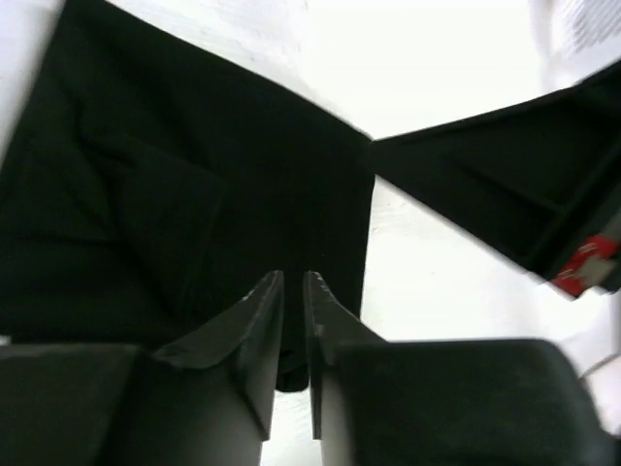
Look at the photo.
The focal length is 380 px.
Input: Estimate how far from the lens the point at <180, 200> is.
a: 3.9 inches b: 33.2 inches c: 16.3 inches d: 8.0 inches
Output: d
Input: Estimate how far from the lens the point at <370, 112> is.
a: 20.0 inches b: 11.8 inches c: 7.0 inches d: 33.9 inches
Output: b
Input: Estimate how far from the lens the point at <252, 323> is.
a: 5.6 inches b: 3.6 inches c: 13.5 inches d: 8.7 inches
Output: b
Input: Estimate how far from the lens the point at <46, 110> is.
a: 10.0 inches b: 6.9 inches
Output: b
